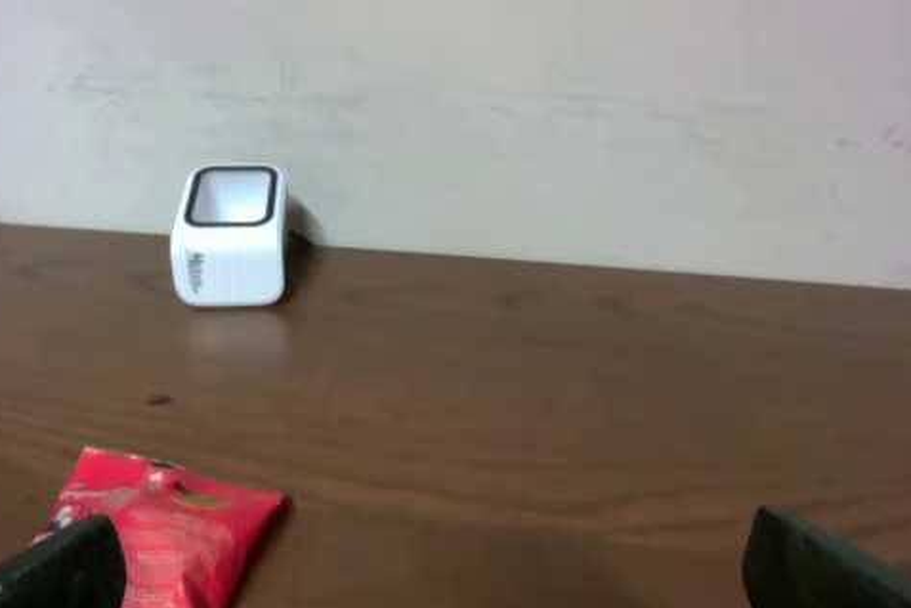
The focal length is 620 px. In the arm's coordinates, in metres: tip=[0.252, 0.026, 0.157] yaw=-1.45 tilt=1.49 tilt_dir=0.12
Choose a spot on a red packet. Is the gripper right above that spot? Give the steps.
Red packet: at (190, 519)
Where the gripper would land: below the image
Error right in the image ≈ -0.103 m
Error up in the image ≈ 0.132 m
Image right, in the arm's axes = (cos(yaw), sin(yaw)) = (cos(-1.45), sin(-1.45)) = (0.121, -0.993)
Image up, in the arm's axes = (-sin(yaw), cos(yaw)) = (0.993, 0.121)
Move = error right * image right + error up * image up = -0.103 * (0.121, -0.993) + 0.132 * (0.993, 0.121) = (0.119, 0.118) m
New position = tip + move = (0.252, 0.026) + (0.119, 0.118) = (0.371, 0.144) m
Length of the move = sqrt(0.119^2 + 0.118^2) = 0.168 m
Lined up (within 0.02 m)? 0.168 >= 0.02, so no
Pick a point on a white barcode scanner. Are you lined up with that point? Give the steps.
White barcode scanner: at (228, 236)
Where the gripper would land: below the image
Error right in the image ≈ -0.152 m
Error up in the image ≈ 0.390 m
Image right, in the arm's axes = (cos(yaw), sin(yaw)) = (cos(-1.45), sin(-1.45)) = (0.121, -0.993)
Image up, in the arm's axes = (-sin(yaw), cos(yaw)) = (0.993, 0.121)
Move = error right * image right + error up * image up = -0.152 * (0.121, -0.993) + 0.390 * (0.993, 0.121) = (0.369, 0.198) m
New position = tip + move = (0.252, 0.026) + (0.369, 0.198) = (0.621, 0.224) m
Length of the move = sqrt(0.369^2 + 0.198^2) = 0.419 m
Lined up (within 0.02 m)? 0.419 >= 0.02, so no
